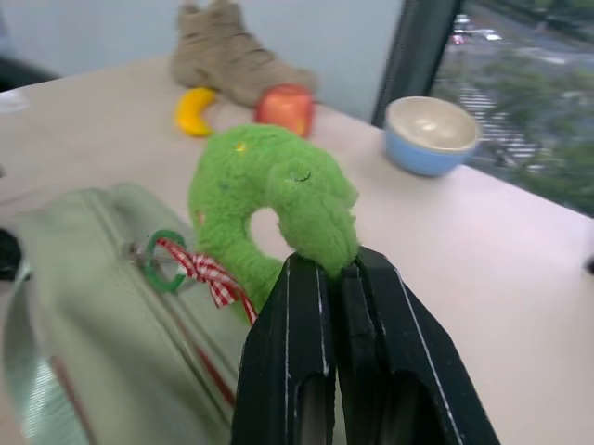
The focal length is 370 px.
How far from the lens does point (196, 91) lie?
0.563 meters

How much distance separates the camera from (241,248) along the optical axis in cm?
10.4

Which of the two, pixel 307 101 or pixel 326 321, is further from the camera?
pixel 307 101

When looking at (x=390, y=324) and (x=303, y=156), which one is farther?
(x=303, y=156)

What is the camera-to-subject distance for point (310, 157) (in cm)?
9.4

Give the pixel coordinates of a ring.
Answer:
[166, 261]

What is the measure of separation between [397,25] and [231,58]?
1.039 ft

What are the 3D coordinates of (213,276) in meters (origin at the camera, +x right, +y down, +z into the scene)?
(-0.027, 0.018, 0.121)

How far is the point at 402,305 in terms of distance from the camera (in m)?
0.067

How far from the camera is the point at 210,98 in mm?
573

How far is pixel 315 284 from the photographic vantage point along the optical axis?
0.072 metres

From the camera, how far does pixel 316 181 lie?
8.8cm

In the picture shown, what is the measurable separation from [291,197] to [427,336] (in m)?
0.041

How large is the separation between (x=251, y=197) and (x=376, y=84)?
69.8cm

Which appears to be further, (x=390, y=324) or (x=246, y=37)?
(x=246, y=37)

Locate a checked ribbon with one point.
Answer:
(208, 279)

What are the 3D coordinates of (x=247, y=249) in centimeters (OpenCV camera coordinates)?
(-1.3, 0.8, 10.5)

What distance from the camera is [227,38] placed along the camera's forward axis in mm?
566

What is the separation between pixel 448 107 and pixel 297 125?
0.748 ft
